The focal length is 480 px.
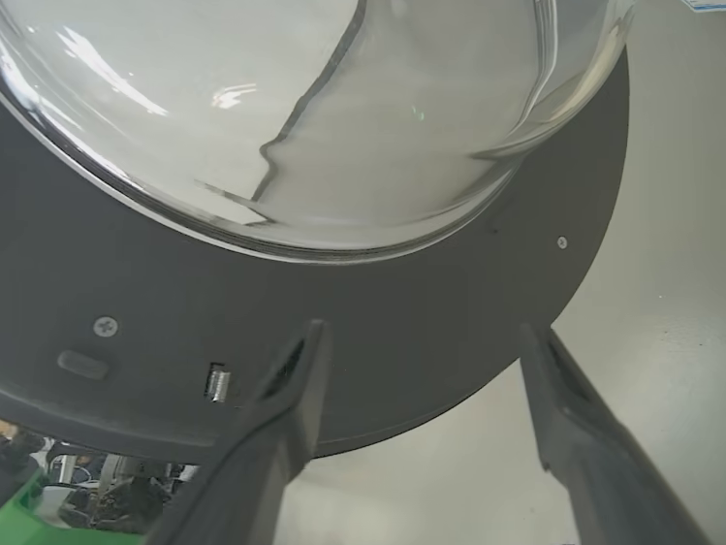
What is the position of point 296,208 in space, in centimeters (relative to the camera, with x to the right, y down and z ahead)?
(-2.8, -2.7, 19.9)

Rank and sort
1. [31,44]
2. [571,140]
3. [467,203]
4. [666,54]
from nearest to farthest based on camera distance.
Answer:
[31,44], [467,203], [571,140], [666,54]

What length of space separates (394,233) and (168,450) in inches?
4.89

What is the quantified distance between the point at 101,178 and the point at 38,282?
4.2 centimetres

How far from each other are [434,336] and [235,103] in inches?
5.27

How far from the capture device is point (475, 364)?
0.24 meters

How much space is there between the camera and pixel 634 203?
21.14 inches

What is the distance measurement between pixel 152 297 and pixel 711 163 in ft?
1.77

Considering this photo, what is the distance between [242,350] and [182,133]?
0.278 feet

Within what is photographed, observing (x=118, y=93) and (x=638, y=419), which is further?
(x=638, y=419)

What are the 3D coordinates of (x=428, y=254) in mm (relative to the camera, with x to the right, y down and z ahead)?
(32, -9, 229)

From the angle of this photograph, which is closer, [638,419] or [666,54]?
[638,419]

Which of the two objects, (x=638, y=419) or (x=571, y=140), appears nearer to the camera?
(x=571, y=140)

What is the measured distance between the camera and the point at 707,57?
48.8cm

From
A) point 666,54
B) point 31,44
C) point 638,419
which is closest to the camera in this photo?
point 31,44

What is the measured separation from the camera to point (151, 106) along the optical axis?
17.2cm

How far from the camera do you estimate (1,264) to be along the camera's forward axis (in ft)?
0.55

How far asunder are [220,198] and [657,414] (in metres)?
0.46

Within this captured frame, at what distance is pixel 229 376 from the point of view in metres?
0.19

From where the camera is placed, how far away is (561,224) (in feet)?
0.89

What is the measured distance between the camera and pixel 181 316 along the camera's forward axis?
0.19 metres

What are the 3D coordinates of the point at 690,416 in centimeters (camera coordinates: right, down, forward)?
(30.8, 13.7, 42.0)

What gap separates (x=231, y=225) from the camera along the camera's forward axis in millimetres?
197
